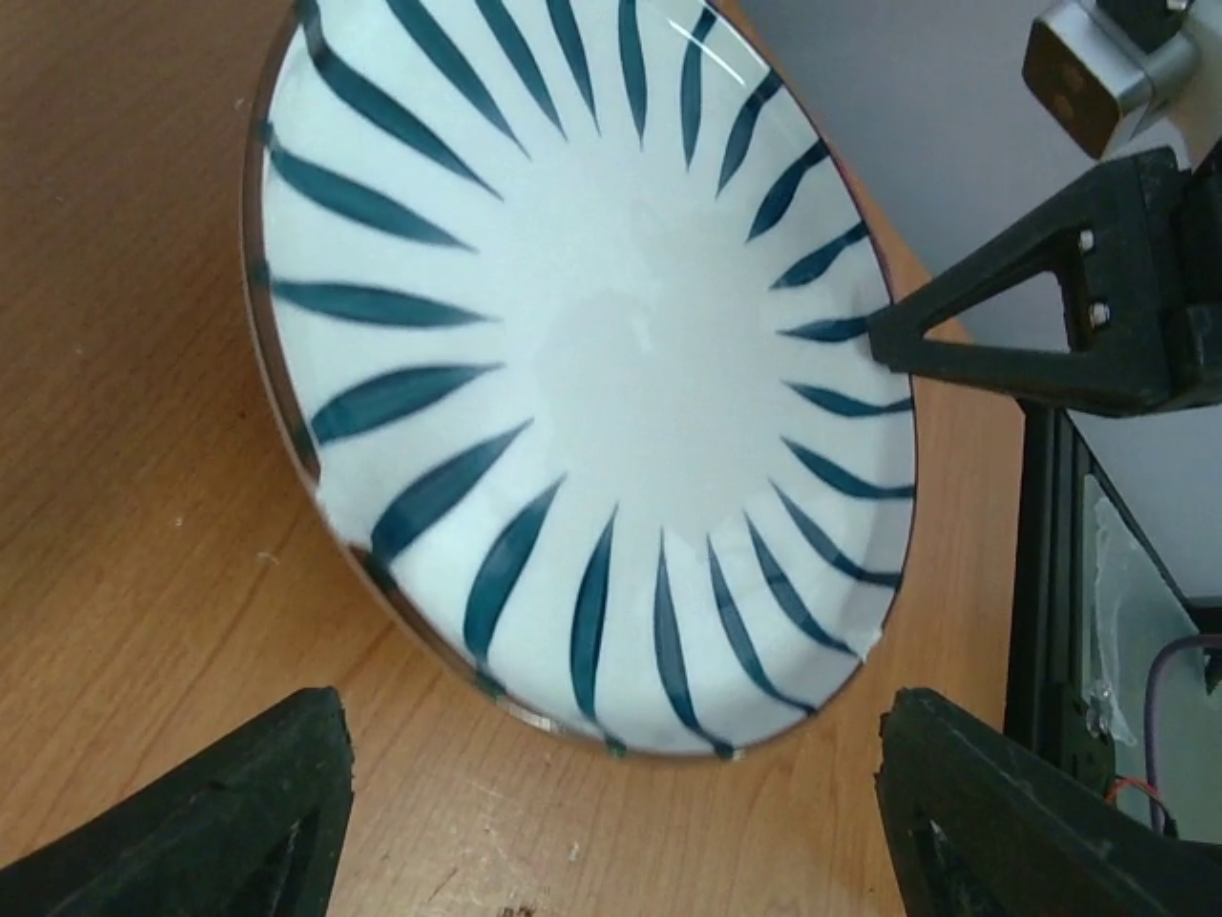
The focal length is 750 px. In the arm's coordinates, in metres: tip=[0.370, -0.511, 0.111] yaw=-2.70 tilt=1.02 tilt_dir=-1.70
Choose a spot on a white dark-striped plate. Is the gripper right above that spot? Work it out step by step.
White dark-striped plate: at (566, 277)
Going straight down, the gripper lands at: (332, 737)
Offset right in the image ≈ 0.032 m
Offset up in the image ≈ 0.113 m
Image right, in the arm's axes = (cos(yaw), sin(yaw)) = (cos(-2.70), sin(-2.70)) = (-0.904, -0.427)
Image up, in the arm's axes = (-sin(yaw), cos(yaw)) = (0.427, -0.904)
Move = offset right × image right + offset up × image up = 0.032 × (-0.904, -0.427) + 0.113 × (0.427, -0.904) = (0.019, -0.116) m
Target = tip + move = (0.370, -0.511) + (0.019, -0.116) = (0.389, -0.627) m
Length of the move = √(0.019² + (-0.116)²) = 0.118 m
Lined up (within 0.02 m)? 0.118 ≥ 0.02, so no
